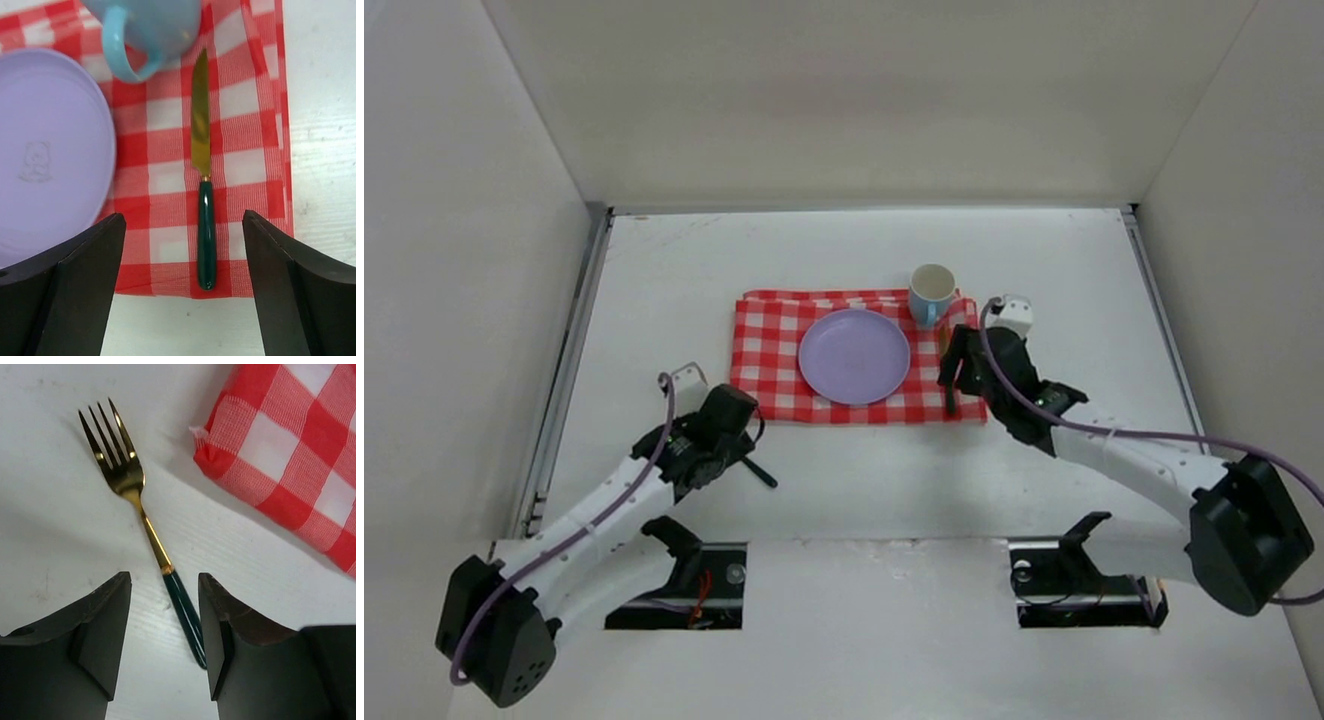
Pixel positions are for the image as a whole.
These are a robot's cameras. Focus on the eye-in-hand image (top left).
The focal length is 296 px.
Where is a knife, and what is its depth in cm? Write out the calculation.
Location: (204, 187)
Opposite edges: (197, 60), (207, 290)
Apparent size = √((207 - 197)² + (290 - 60)²) = 230 px
Actual size ≈ 18.3 cm
Depth = focal length · actual size / apparent size = 296 · 18.3 / 230 = 23.6 cm
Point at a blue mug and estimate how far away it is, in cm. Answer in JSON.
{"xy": [148, 30], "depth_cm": 19.4}
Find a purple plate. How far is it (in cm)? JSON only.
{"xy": [28, 156], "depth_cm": 27.8}
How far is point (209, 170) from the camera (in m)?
0.228
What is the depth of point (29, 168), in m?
0.277
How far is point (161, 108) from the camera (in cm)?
24.7
